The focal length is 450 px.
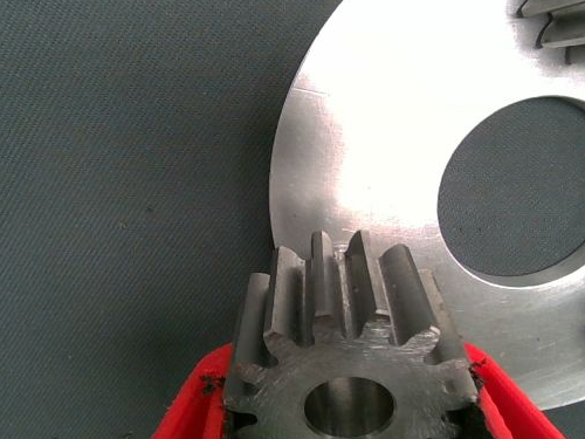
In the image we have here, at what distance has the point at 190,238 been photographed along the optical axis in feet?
0.41

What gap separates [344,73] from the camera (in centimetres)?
10.6

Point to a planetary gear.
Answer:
[349, 384]

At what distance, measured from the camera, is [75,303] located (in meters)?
0.13

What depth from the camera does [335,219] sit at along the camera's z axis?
0.381 feet

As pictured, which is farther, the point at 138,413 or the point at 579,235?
the point at 138,413

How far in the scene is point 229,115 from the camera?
0.12m

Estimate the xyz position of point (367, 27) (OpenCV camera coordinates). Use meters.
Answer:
(0.017, -0.043, 0.103)

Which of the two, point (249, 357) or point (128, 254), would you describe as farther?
point (128, 254)

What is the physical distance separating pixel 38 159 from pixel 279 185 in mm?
65

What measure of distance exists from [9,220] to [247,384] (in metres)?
0.09

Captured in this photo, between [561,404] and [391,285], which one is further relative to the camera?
[561,404]

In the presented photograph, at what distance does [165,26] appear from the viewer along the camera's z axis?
111 mm

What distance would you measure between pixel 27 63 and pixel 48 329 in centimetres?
7.5

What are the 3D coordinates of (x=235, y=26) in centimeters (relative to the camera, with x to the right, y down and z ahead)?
(-1.4, -4.6, 11.0)

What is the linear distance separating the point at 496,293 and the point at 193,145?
0.298ft

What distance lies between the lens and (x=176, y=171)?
12.1 cm

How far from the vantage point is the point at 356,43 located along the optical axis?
0.10 metres

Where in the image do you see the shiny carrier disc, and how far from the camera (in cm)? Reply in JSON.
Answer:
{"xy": [390, 155], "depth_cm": 11.1}
